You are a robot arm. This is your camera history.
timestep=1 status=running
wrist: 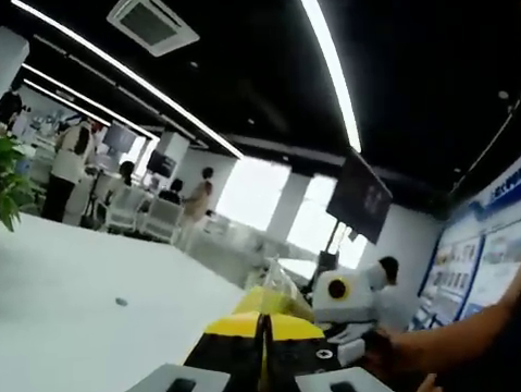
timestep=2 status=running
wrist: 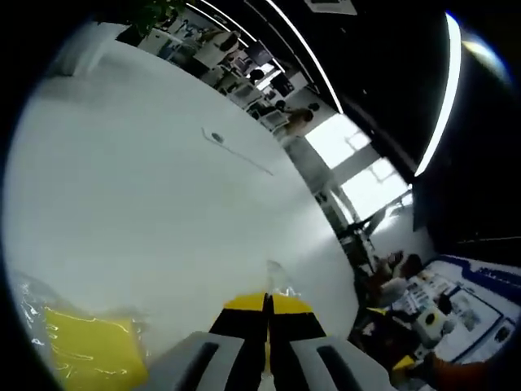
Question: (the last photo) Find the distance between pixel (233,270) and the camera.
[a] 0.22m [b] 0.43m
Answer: a

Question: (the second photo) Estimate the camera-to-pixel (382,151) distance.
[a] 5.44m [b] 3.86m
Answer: b

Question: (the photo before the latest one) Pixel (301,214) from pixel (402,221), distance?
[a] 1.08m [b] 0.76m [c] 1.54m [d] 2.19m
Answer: d

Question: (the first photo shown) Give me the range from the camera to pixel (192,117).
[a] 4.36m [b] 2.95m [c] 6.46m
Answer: a

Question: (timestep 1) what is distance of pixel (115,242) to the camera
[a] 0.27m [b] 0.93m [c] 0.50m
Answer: b

